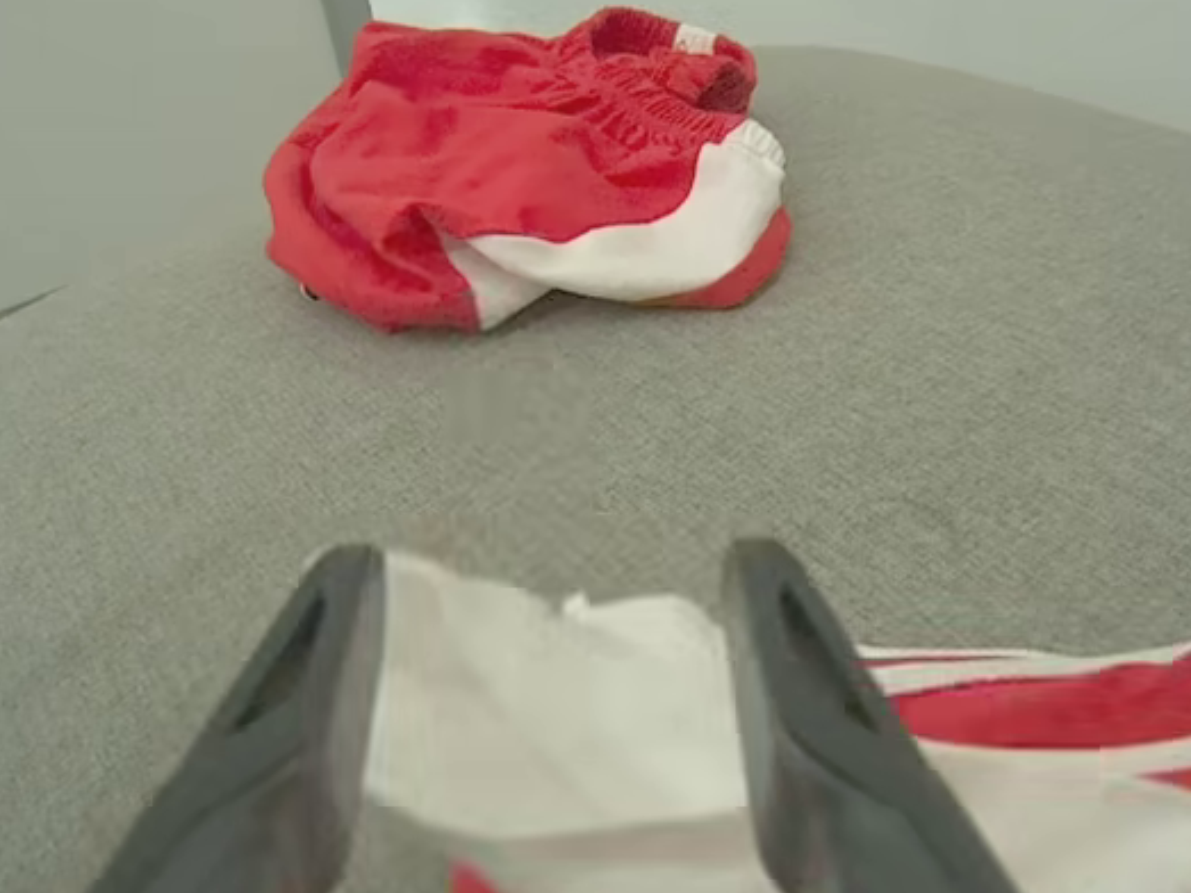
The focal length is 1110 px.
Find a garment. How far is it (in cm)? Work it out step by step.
Pixel: (513, 167)
Edge pixels: (265, 186), (781, 155)
Apparent size = sqrt((781 - 265)**2 + (186 - 155)**2) = 517 px
True size ~ 17.9 cm
Depth = focal length * true size / apparent size = 1110 * 17.9 / 517 = 38.4 cm
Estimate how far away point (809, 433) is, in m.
0.276
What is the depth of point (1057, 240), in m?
0.328
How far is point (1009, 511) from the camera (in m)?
0.237
